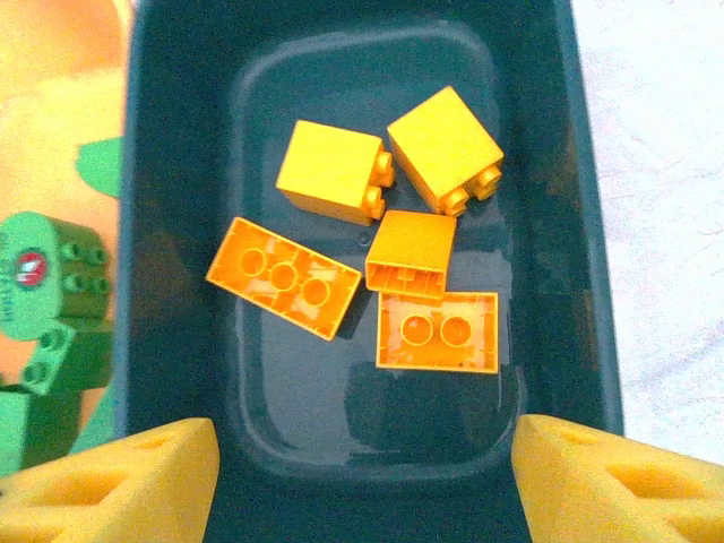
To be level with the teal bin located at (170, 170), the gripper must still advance 0.12 metres.
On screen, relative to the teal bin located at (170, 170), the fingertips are lower.
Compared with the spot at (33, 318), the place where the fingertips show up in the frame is lower.
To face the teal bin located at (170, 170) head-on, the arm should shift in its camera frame up.
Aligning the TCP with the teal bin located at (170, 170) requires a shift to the left.
